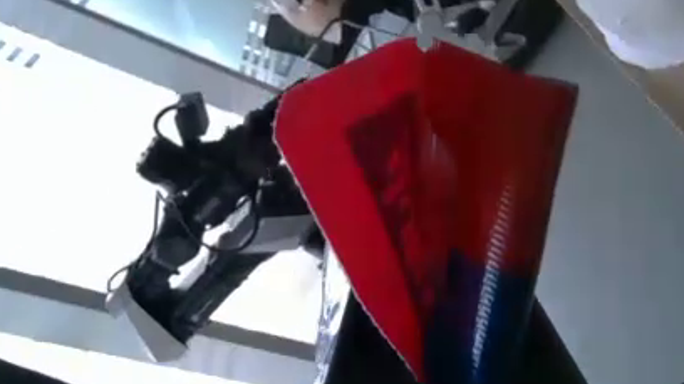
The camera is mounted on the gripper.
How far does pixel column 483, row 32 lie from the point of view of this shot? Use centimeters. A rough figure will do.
about 218cm
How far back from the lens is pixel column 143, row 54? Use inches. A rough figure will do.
about 116in
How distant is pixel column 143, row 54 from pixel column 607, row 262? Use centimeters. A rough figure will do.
about 248cm
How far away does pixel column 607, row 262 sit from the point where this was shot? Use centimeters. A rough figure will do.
about 151cm
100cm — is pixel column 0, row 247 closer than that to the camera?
no
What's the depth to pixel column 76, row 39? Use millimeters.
about 2854mm
